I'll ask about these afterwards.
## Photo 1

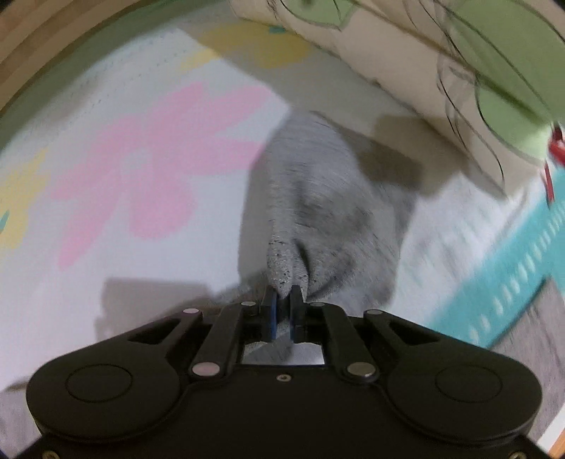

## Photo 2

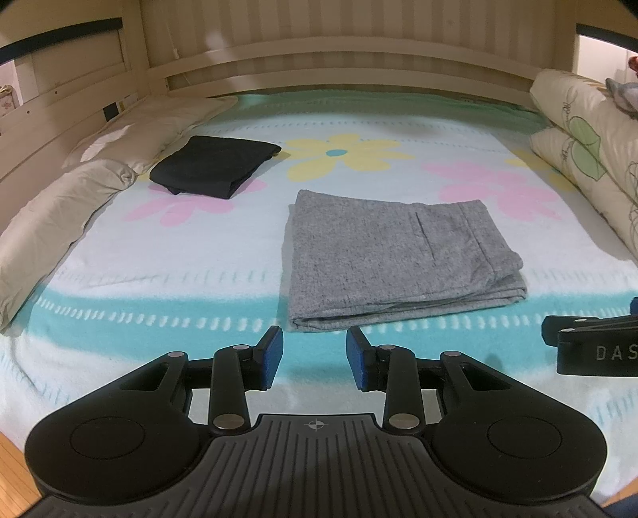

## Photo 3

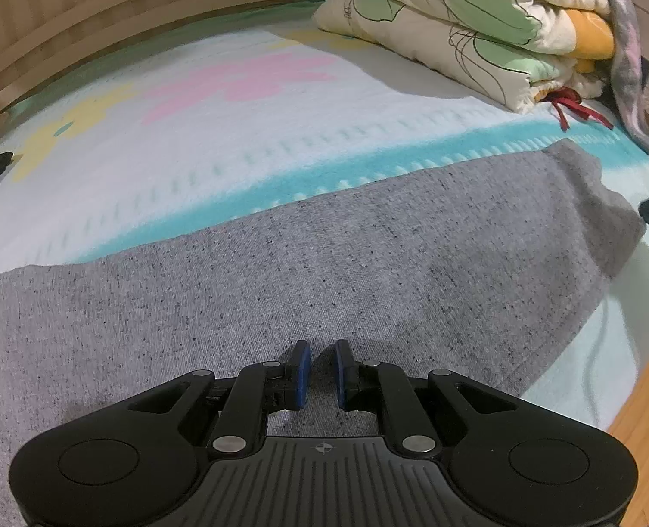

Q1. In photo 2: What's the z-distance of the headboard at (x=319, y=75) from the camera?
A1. The camera is 990 millimetres from the headboard at (x=319, y=75).

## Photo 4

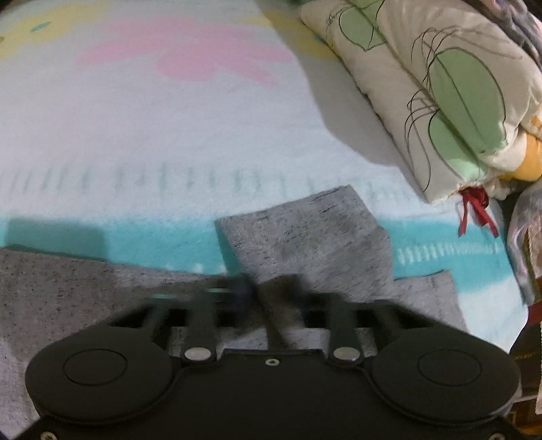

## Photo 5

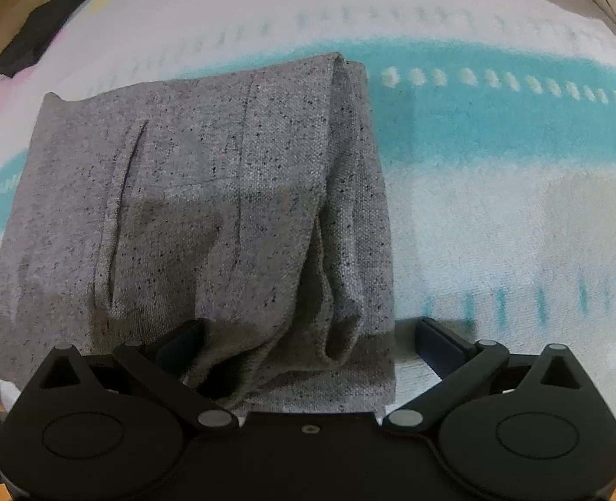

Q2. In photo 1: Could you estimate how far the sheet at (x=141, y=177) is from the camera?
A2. Roughly 225 millimetres from the viewpoint.

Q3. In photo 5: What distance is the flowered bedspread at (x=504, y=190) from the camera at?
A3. Depth: 138 millimetres.

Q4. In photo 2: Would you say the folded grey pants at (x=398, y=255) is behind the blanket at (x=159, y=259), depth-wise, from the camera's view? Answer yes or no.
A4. no

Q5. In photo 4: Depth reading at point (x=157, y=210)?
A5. Point (x=157, y=210) sits about 155 millimetres away.

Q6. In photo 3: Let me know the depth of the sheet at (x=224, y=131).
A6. Estimated at 314 millimetres.

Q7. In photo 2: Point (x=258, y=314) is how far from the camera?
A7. Estimated at 330 millimetres.

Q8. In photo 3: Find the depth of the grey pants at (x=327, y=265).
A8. I'd estimate 192 millimetres.

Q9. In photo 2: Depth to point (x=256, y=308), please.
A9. It's roughly 335 millimetres from the lens.

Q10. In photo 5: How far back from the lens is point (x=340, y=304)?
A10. I'd say 104 millimetres.

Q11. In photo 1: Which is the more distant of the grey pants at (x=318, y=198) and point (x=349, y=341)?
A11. The grey pants at (x=318, y=198).

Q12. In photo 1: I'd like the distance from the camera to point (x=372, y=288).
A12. 153 millimetres from the camera.

